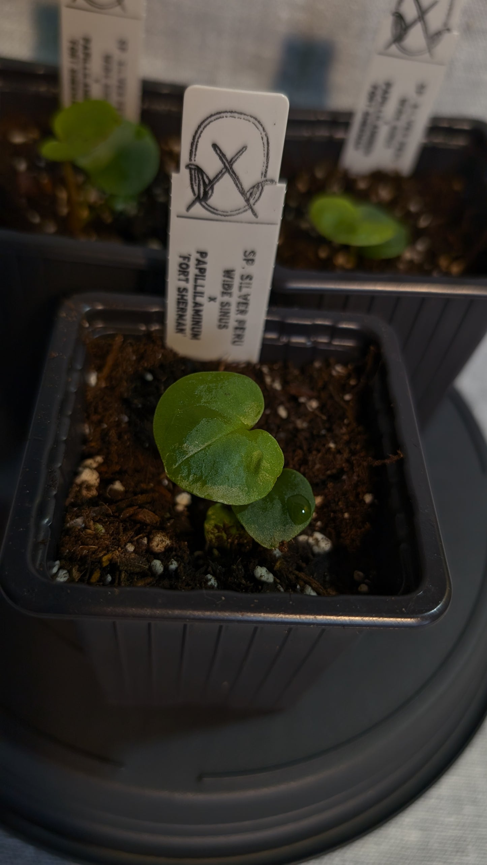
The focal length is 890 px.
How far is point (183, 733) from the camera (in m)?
0.189
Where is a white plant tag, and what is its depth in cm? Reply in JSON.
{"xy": [223, 222], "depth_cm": 16.8}
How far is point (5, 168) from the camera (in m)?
0.243
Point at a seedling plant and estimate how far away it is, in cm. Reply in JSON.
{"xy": [230, 458], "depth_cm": 15.4}
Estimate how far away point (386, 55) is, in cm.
23.2
